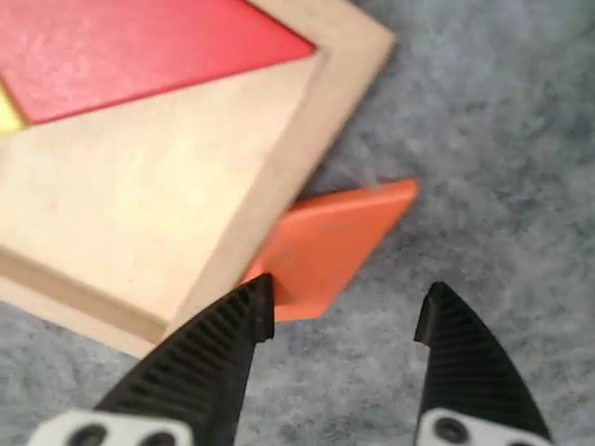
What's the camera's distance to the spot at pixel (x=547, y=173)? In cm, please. 10.6
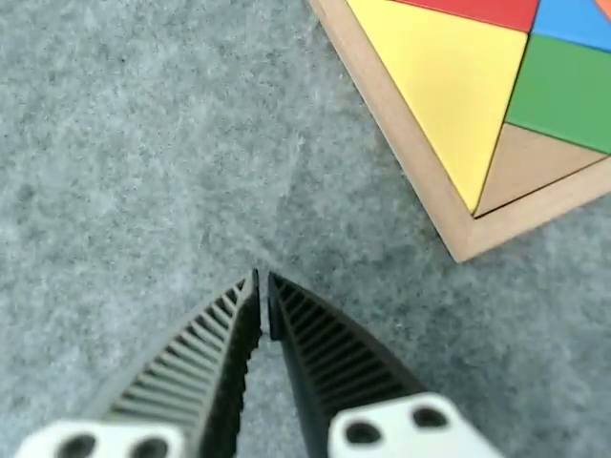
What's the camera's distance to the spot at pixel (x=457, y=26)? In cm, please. 15.5
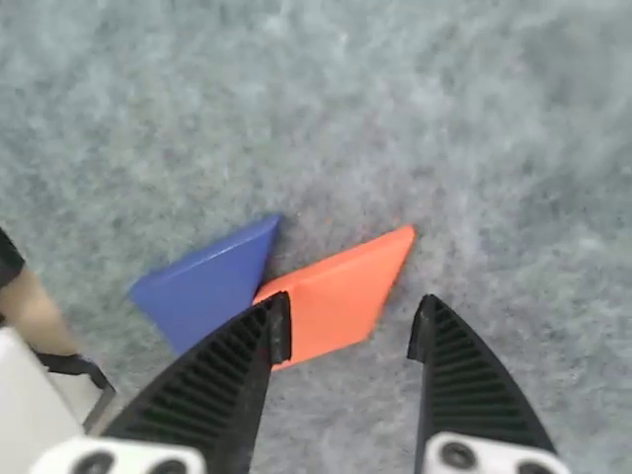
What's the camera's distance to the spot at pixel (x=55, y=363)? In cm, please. 15.2
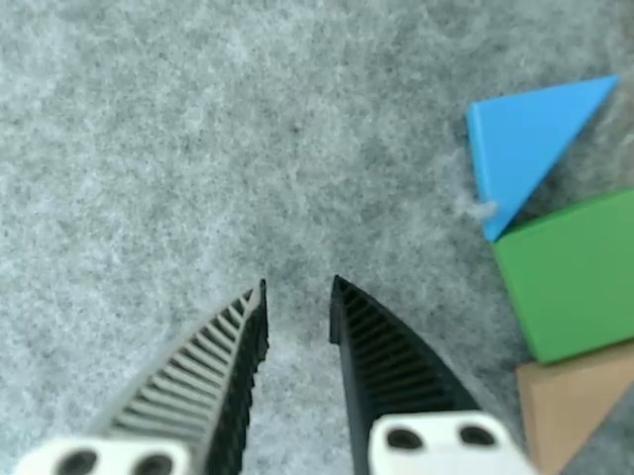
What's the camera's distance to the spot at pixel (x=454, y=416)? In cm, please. 7.6
